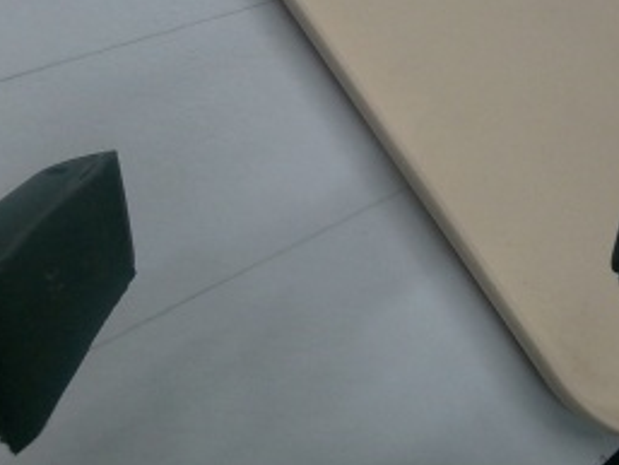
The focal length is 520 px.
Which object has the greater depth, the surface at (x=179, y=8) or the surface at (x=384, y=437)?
the surface at (x=179, y=8)
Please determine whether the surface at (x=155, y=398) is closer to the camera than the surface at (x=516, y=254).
yes
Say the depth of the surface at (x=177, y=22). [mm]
188 millimeters
